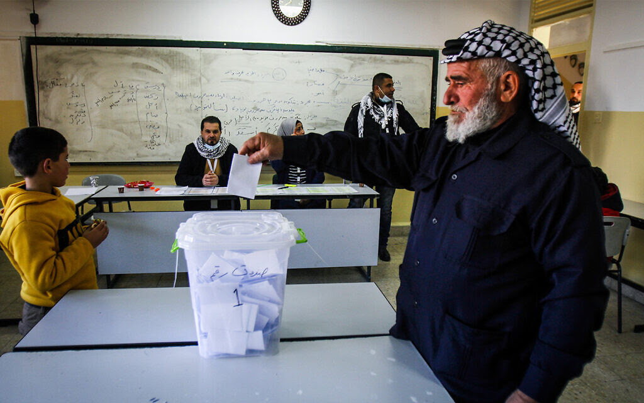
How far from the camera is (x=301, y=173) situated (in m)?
3.90

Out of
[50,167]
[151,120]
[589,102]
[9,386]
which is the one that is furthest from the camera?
[151,120]

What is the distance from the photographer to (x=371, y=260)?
137 inches

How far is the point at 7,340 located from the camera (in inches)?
96.3

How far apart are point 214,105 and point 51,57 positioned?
1.71 m

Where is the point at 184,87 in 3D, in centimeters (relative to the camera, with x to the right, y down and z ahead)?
(-152, -126, 440)

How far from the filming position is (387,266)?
3.88 meters

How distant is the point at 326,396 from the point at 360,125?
11.2ft

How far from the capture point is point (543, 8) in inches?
173

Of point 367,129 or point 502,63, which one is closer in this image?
point 502,63

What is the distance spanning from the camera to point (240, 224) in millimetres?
1028

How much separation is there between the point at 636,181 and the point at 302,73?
11.0ft

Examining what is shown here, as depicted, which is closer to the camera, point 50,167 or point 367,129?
point 50,167

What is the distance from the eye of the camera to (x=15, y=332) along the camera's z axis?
99.8 inches

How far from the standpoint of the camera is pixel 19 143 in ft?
5.25

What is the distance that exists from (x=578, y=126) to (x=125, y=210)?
4.80 metres

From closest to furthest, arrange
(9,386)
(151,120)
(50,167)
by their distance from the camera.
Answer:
1. (9,386)
2. (50,167)
3. (151,120)

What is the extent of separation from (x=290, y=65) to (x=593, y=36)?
298 centimetres

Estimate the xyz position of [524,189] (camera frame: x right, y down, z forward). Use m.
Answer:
(0.46, -0.03, 0.90)

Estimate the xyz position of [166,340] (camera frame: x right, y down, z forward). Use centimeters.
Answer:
(-43, 38, 109)

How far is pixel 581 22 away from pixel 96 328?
4.65m

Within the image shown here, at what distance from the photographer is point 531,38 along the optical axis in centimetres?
101

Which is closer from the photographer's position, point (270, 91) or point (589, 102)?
point (589, 102)
